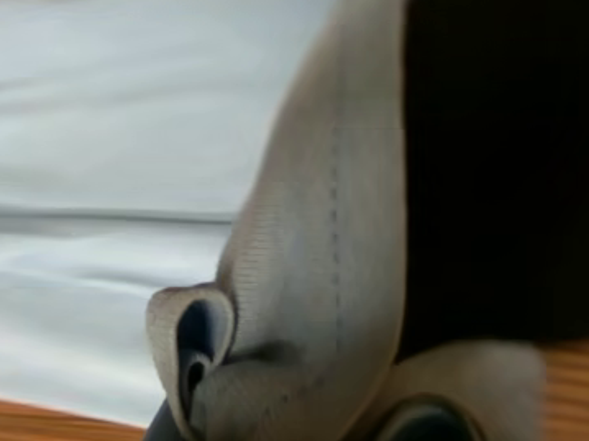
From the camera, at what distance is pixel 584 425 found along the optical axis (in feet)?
0.640

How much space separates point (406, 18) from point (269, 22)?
0.046m

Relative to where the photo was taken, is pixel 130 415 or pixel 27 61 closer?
pixel 27 61

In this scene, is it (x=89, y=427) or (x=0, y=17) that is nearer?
(x=0, y=17)

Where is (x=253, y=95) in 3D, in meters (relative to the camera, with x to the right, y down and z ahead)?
(-0.015, -0.046, 0.194)

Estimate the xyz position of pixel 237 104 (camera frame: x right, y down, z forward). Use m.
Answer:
(-0.022, -0.043, 0.196)

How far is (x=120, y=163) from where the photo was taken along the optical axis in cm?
21.1

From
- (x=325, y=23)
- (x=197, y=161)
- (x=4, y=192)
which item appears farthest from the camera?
(x=4, y=192)

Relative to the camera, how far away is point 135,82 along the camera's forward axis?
0.664ft

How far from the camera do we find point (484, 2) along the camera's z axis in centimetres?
17.2

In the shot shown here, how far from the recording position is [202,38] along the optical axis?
193 millimetres

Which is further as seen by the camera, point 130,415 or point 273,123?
point 130,415

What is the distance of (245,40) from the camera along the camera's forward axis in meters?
0.191

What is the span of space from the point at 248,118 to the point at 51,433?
18.4cm

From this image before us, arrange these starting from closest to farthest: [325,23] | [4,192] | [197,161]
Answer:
[325,23], [197,161], [4,192]

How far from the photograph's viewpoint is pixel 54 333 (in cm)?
23.6

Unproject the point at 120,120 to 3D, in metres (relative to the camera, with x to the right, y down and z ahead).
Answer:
(-0.070, -0.040, 0.207)

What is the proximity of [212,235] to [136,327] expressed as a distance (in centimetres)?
5.6

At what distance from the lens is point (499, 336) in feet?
0.641

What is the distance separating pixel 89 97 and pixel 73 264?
0.074 meters

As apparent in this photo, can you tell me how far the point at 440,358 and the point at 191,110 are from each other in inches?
5.06

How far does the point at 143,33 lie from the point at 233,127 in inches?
1.99

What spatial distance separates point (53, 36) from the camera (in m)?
0.205
